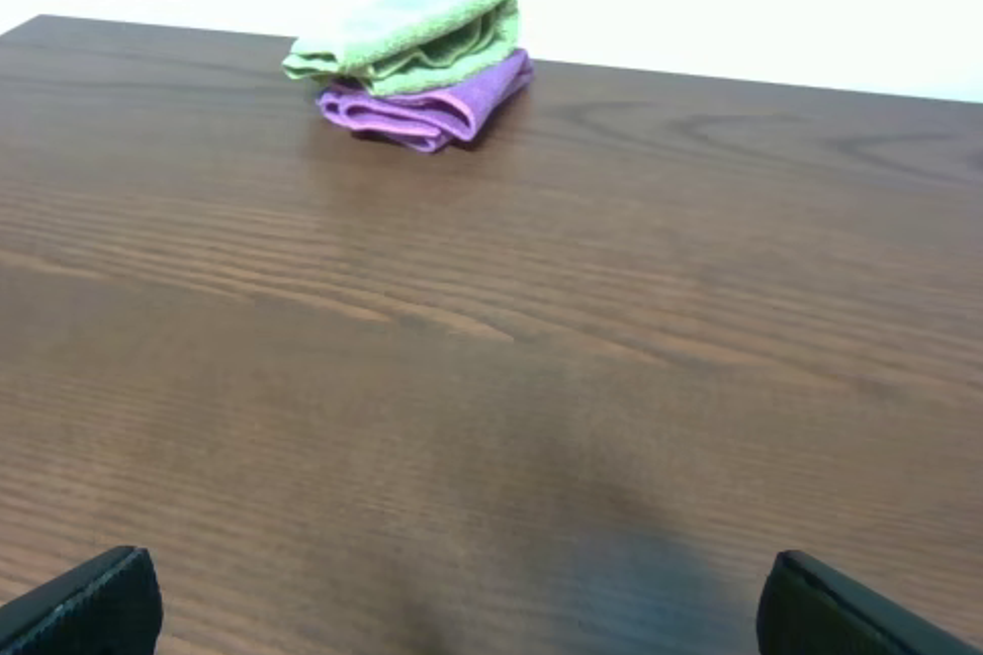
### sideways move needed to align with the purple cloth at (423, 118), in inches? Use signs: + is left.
0.8

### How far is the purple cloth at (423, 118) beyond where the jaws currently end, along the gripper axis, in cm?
38.6

